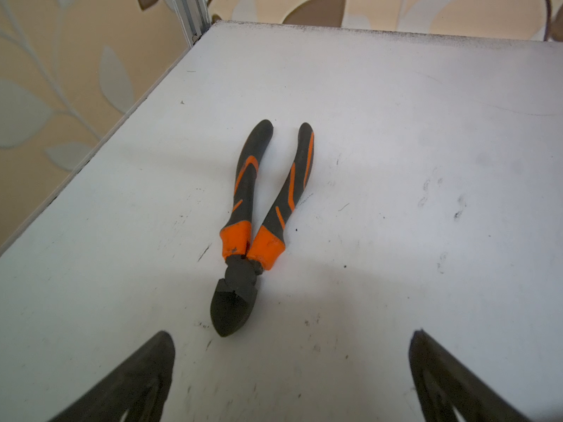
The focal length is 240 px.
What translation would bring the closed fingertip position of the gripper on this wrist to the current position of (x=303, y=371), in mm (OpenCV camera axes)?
(8, 30, 32)

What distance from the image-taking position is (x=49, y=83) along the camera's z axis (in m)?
0.25

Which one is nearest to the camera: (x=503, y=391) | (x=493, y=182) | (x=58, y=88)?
(x=503, y=391)

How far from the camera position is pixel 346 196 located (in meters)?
0.18

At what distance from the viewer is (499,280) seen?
0.14 metres

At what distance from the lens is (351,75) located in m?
0.27

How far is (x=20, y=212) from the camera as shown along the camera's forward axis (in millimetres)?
249

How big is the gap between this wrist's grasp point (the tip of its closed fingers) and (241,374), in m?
0.05

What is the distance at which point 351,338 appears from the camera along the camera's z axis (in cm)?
13.1

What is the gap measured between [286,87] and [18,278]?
0.27 metres

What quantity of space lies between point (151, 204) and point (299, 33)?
11.68 inches

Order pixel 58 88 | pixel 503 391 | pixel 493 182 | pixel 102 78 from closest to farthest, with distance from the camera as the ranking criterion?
pixel 503 391, pixel 493 182, pixel 58 88, pixel 102 78

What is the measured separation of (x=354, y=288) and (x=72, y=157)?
1.097ft

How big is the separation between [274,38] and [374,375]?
1.220 feet

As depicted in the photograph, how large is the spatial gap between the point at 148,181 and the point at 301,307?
0.529 feet

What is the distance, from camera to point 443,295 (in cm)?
13.8

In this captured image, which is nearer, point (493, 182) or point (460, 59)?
point (493, 182)

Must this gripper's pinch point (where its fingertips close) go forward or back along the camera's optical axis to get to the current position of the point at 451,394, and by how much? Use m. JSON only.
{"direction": "back", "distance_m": 0.027}

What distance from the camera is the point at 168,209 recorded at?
0.19 m

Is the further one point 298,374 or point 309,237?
point 309,237

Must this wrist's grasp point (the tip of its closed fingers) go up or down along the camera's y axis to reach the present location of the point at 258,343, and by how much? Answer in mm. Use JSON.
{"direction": "down", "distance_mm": 20}

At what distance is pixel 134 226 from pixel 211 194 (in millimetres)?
61

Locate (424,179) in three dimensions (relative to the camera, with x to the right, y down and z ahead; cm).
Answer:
(11.5, -2.4, 18.3)

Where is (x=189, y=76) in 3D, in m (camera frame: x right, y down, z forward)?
(-0.111, -0.153, 0.292)

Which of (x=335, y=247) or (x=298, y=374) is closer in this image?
(x=298, y=374)

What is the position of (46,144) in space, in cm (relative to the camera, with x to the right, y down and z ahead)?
(-24.5, -6.5, 25.8)

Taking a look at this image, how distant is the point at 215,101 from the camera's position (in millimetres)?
260
